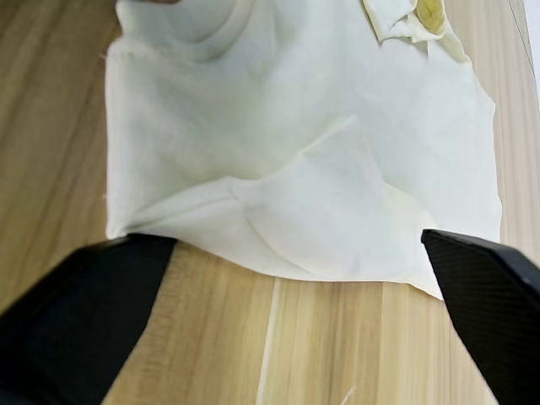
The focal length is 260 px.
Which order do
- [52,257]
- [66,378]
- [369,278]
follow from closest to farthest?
[66,378] < [52,257] < [369,278]

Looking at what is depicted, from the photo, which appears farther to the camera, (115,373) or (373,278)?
(373,278)

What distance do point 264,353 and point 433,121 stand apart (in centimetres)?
26.1

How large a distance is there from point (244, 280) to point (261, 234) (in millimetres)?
24

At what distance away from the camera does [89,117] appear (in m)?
0.094

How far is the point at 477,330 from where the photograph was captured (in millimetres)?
68

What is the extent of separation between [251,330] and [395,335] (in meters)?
0.126

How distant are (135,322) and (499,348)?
95 mm

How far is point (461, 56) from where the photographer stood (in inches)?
11.70

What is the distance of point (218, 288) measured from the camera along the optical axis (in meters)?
0.116

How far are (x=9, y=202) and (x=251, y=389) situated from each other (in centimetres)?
12.0

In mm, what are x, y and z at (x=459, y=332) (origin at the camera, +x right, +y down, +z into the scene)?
(55, 35, 77)

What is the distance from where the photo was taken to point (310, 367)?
0.470 feet

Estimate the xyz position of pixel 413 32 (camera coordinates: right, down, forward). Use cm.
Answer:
(13.1, -17.7, 24.4)

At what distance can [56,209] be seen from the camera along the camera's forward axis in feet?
0.287

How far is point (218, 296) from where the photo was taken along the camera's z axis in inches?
4.55

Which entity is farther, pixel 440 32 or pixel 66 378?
pixel 440 32

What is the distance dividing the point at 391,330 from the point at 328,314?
0.221 feet

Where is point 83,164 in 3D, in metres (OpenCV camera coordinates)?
(-0.069, -0.019, 0.092)

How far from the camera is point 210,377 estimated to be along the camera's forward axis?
111 millimetres

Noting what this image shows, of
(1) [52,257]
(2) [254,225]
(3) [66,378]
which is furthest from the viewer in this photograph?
(2) [254,225]

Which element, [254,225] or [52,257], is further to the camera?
[254,225]

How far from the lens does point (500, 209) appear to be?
0.333m
